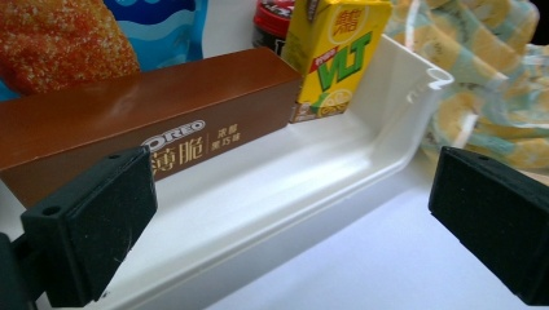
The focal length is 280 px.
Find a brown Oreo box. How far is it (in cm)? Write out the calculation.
Location: (190, 109)
Opposite edges: (138, 74), (161, 177)
Span in pixels = sqrt((161 - 138)**2 + (177 - 74)**2) = 106 px
True span ~ 6.8 cm
Depth = focal length * true span / span in pixels = 280 * 6.8 / 106 = 18.0 cm
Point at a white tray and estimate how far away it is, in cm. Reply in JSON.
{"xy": [238, 200], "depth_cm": 19.0}
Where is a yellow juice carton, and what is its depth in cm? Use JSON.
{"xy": [336, 26], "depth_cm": 20.1}
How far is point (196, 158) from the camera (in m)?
0.199
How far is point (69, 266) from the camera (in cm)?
6.1
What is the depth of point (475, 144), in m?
0.227
